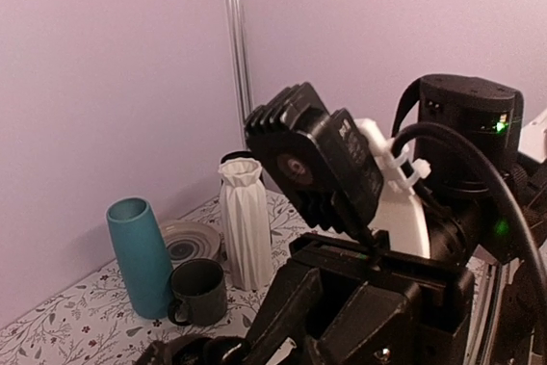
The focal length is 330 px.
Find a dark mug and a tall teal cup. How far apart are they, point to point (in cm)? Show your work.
Dark mug: at (198, 303), depth: about 49.6 cm
Tall teal cup: at (145, 266), depth: about 49.7 cm
Gap across the image: about 10.2 cm
Depth gap = 49.7 - 49.6 = 0.1 cm
Total distance = sqrt(gap across the image^2 + depth gap^2) = sqrt(10.2^2 + 0.1^2) = 10.2 cm
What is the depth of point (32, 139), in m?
0.523
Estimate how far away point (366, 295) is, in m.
0.114
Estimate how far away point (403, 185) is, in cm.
11.6
